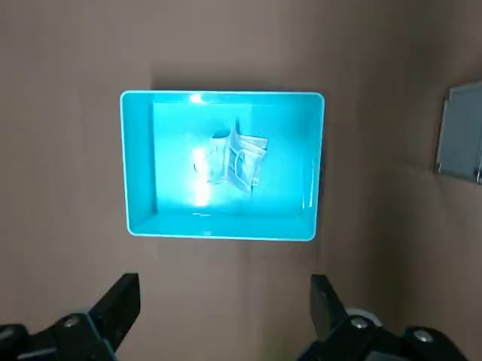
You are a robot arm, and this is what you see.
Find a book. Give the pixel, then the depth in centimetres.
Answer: I don't see a book.
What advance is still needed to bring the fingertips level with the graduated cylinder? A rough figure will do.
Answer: I can't tell, because I don't see any graduated cylinder.
Checking: how far is the used mask from my camera right now? A rough figure will do.
Answer: It's roughly 57 centimeters from the lens.
